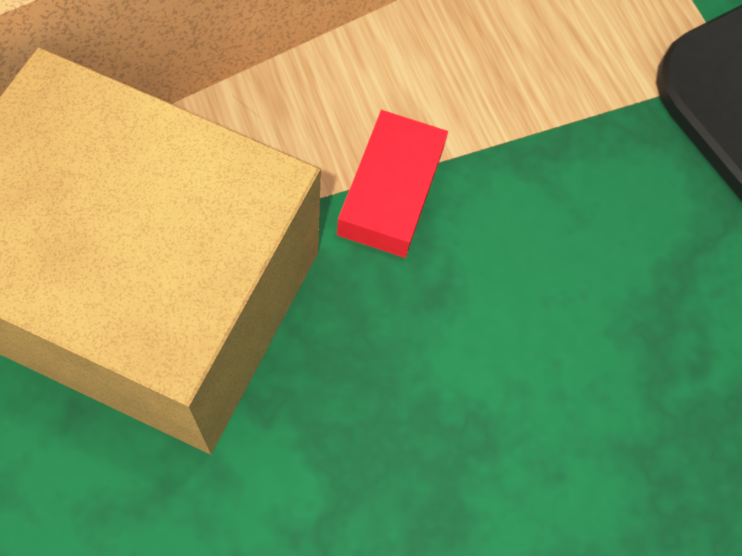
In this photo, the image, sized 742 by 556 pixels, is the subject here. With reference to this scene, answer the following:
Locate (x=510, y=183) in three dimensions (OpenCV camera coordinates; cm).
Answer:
(5.2, -3.5, 32.7)

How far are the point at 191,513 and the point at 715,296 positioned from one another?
0.195 metres

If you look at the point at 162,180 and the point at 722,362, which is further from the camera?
the point at 722,362

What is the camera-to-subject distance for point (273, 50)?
0.338 m

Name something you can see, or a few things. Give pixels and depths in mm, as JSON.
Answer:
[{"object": "block", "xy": [391, 183], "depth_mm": 309}]

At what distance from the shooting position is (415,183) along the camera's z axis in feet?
1.015

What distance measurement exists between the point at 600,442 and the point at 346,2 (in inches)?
7.37

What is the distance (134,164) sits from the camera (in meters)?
0.251

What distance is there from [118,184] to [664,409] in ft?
0.624

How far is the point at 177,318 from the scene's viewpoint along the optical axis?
0.234 m

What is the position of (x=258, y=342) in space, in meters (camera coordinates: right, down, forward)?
(-0.035, 0.020, 0.276)

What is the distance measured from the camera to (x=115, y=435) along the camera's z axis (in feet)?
0.922

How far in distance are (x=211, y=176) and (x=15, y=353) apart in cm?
8.5

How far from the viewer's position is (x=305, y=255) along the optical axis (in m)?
0.289

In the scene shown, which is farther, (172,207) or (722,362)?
(722,362)

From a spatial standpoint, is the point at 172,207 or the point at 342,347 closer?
the point at 172,207

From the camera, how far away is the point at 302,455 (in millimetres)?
283

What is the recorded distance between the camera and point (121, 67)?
298mm
